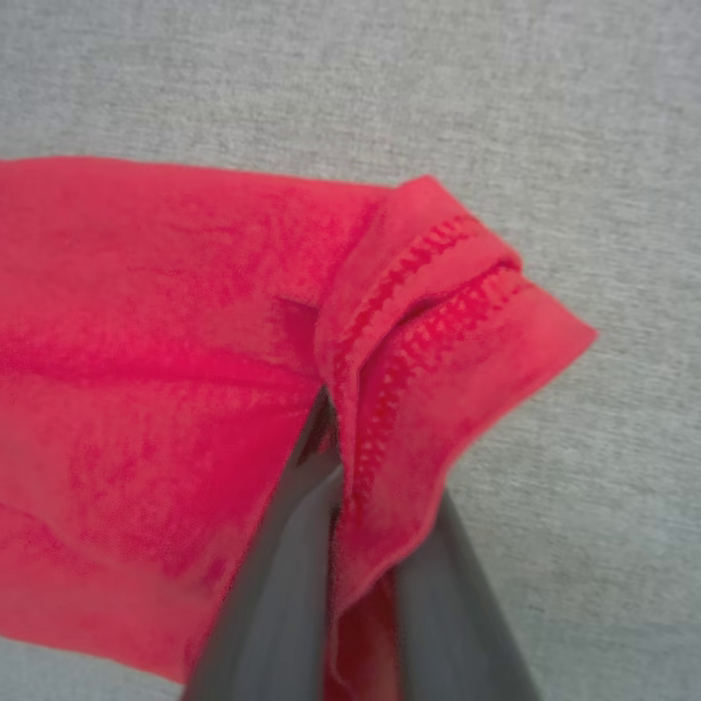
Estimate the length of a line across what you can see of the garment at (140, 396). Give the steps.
Physical size ≈ 13.8 cm
Edge pixels: (115, 660), (163, 165)
Size in pixels = √((163 - 115)² + (660 - 165)²) = 497 px
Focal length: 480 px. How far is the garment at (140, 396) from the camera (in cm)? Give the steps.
Distance = focal length × physical size / size in pixels = 480 × 13.8 / 497 = 13.3 cm
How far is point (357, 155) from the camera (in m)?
0.121
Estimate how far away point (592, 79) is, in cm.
11.6
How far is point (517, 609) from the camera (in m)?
0.117
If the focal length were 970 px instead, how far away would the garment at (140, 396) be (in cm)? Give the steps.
Distance = focal length × physical size / size in pixels = 970 × 13.8 / 497 = 26.9 cm
